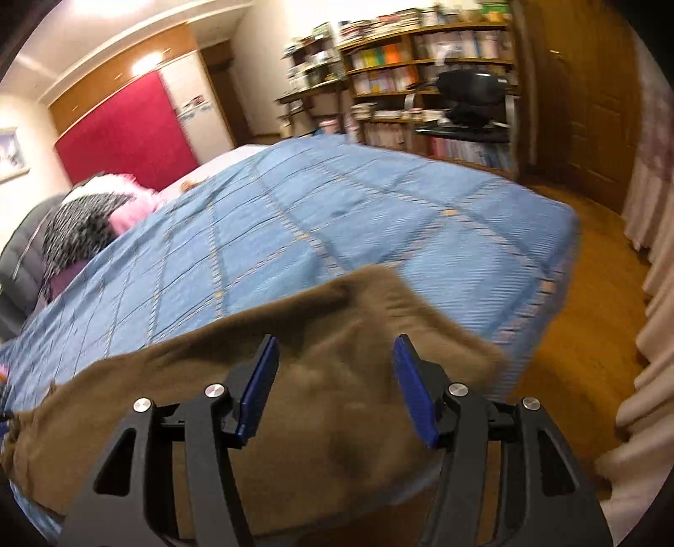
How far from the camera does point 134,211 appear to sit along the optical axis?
3.408ft

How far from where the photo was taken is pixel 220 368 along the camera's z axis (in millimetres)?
188

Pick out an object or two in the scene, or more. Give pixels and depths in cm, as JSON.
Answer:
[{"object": "pants", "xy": [379, 282], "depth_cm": 20.0}]

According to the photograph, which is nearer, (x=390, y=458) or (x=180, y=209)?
(x=390, y=458)

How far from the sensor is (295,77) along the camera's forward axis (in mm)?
2493

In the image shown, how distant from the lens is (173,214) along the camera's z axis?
1.983ft

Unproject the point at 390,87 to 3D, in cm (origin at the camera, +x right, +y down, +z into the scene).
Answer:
(48.3, -162.7, 175.9)

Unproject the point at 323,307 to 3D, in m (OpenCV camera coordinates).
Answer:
(-0.008, 0.024, 0.199)

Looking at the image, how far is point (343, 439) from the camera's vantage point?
13.0 centimetres

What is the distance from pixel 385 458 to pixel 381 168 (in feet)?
1.384

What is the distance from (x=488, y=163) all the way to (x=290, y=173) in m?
1.669

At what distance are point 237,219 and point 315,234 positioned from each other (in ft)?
0.750

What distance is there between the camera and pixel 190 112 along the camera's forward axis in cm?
274.3

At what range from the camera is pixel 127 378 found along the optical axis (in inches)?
7.57

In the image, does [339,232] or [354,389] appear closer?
[354,389]

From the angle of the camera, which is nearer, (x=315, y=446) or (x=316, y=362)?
(x=315, y=446)

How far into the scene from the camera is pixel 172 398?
175 mm

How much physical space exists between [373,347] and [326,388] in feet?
0.135
